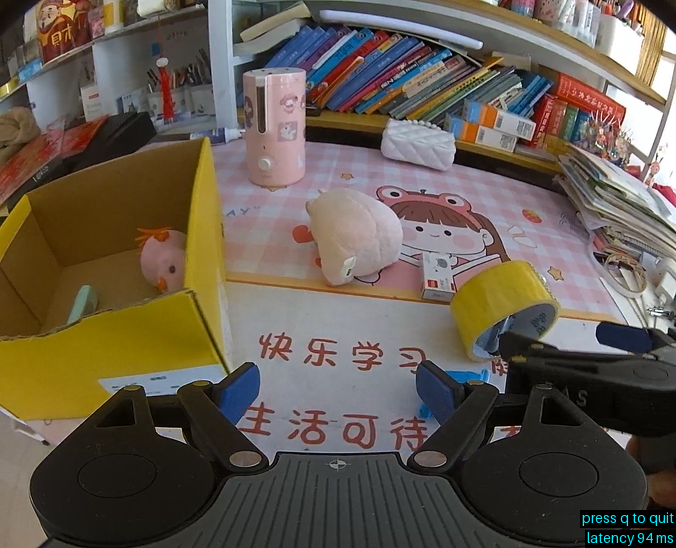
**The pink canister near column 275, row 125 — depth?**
Its depth is about 34.7 centimeters.

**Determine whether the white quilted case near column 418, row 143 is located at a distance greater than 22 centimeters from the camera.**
yes

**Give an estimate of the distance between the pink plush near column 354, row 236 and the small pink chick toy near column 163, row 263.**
I get 16.4 centimeters.

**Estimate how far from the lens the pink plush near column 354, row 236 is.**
The depth is 25.1 centimeters.

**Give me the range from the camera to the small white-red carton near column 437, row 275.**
Around 29.2 centimeters.

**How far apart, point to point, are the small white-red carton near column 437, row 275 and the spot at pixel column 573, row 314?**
Looks like 18.0 centimeters.

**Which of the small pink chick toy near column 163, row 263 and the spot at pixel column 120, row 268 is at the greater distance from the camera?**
The spot at pixel column 120, row 268 is further away.

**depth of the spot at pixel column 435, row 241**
I'd estimate 35.3 centimeters.

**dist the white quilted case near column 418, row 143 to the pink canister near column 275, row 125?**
Approximately 23.1 centimeters.

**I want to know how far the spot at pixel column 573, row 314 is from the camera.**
I'd say 29.0 centimeters.

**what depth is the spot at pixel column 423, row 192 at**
That's 43.3 centimeters.

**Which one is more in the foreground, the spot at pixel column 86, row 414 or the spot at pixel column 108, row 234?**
It looks like the spot at pixel column 86, row 414 is nearer.

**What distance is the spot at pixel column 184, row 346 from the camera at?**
Its depth is about 15.2 centimeters.

